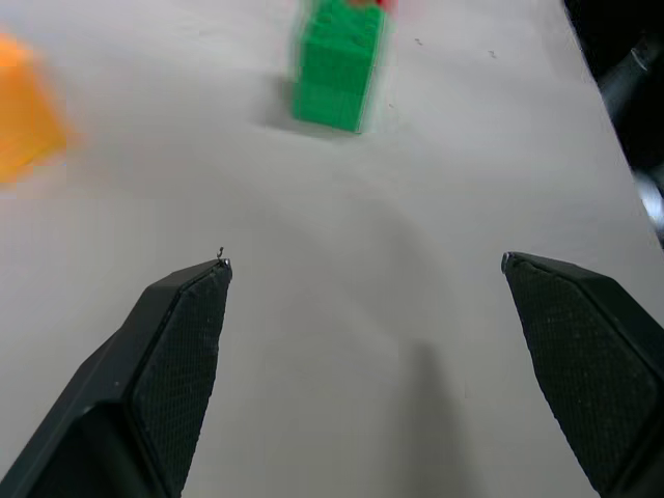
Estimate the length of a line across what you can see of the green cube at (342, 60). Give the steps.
True span ~ 3.3 cm
Endpoints: (297, 51), (374, 67)
Span in the image = sqrt((374 - 297)**2 + (67 - 51)**2) = 79 px
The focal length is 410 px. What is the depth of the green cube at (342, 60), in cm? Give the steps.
Distance = focal length * true span / span in the image = 410 * 3.3 / 79 = 17.1 cm
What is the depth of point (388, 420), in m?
0.118
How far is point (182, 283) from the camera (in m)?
0.077
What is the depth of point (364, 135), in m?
0.193
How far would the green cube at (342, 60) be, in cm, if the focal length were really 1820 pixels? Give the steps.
Distance = focal length * true span / span in the image = 1820 * 3.3 / 79 = 76.0 cm
